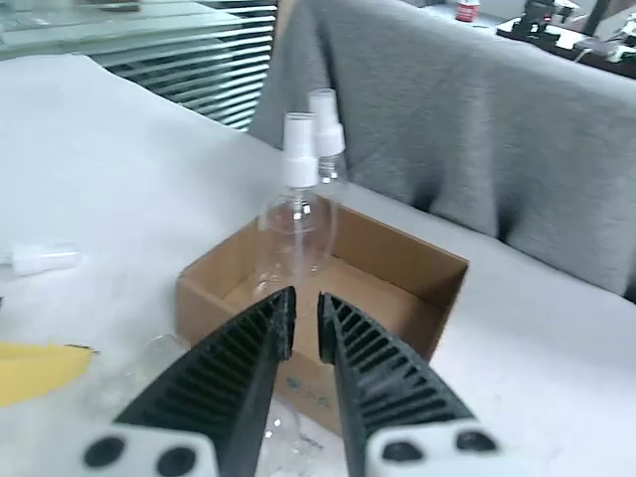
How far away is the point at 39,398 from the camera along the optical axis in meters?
0.254

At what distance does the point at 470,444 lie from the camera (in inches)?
3.00

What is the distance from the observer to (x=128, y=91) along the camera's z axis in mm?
589

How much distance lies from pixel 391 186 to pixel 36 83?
46.1 cm

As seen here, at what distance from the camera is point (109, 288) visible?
32.5 cm

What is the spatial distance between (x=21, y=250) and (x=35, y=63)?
0.425m

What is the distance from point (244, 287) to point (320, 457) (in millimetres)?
139

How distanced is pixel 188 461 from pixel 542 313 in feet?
1.262

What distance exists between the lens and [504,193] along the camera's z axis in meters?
0.407

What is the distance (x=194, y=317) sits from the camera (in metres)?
0.277

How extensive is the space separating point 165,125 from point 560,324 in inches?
18.49

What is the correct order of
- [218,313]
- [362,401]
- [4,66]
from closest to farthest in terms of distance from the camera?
[362,401] < [218,313] < [4,66]

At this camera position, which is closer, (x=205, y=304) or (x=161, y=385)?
(x=161, y=385)

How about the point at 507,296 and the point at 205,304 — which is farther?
the point at 507,296

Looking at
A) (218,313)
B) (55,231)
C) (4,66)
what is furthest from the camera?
(4,66)

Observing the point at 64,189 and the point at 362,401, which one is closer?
the point at 362,401

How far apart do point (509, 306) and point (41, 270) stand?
1.225 ft

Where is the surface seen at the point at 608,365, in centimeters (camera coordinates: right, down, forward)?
(22.3, 10.0, 35.5)

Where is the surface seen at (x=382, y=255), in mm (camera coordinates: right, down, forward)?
(44, 14, 357)

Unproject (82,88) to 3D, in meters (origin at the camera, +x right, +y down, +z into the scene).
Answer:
(-0.309, -0.190, 0.571)

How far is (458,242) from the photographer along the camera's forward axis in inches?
17.88

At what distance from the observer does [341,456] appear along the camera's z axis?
0.257 meters

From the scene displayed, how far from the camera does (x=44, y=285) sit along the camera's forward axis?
12.47 inches
